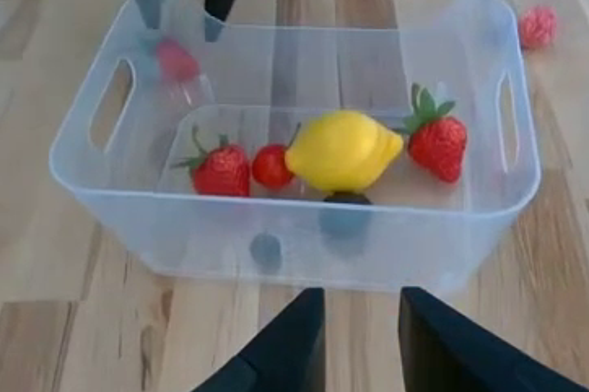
What does the yellow lemon near x=344, y=150 measure across?
~4.9 centimetres.
Estimate the camera's range to the small red fruit near x=436, y=145.
~28.6 centimetres.
If I drew a straight line from the small red fruit near x=436, y=145 to the yellow lemon near x=344, y=150, how long would it be?
~5.3 centimetres.
In this picture, how far from the camera is the yellow lemon near x=344, y=150?
~27.0 centimetres.
